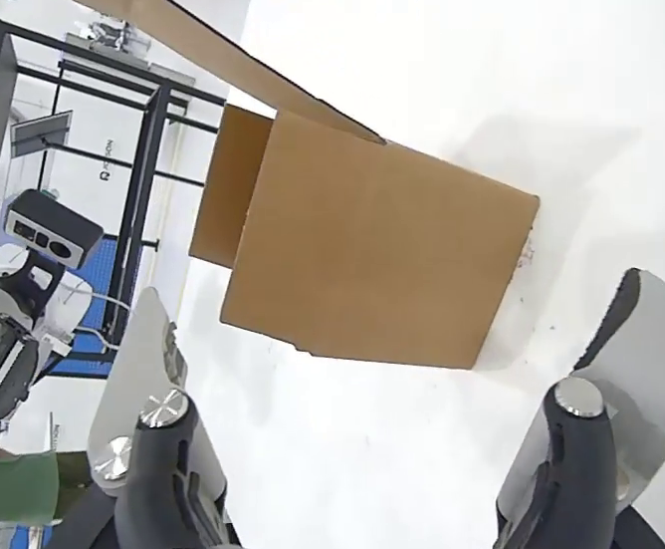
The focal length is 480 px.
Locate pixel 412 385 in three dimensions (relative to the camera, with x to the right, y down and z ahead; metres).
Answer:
(0.039, 0.059, 0.252)

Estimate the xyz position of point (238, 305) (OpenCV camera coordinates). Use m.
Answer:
(-0.035, 0.011, 0.175)

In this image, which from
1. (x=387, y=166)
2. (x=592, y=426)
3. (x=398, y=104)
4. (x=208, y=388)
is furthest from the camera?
(x=208, y=388)

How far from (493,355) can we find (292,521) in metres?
0.225

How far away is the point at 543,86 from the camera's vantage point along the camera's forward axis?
0.202 meters

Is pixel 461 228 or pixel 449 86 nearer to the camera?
pixel 461 228

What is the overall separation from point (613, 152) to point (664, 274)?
5.1 centimetres

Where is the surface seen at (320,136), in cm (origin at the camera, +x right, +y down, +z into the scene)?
(-0.6, -4.6, 16.3)

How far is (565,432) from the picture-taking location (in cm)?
7.5

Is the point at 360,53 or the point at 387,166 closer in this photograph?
the point at 387,166

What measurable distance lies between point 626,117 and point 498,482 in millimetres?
152

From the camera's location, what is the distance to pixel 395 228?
0.180m

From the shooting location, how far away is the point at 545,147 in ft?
0.645

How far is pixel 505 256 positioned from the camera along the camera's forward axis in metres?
0.197

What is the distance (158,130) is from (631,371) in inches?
54.53

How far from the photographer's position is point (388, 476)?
0.256 metres

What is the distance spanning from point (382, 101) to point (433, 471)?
0.776ft

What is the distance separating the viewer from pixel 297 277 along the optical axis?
6.95 inches

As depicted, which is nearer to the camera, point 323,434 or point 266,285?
point 266,285

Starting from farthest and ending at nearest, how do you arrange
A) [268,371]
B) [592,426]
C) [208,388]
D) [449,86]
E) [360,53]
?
[208,388] → [268,371] → [360,53] → [449,86] → [592,426]

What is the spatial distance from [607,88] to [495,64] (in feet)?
0.239

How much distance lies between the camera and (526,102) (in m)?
0.210

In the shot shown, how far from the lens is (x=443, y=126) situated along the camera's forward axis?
10.38 inches
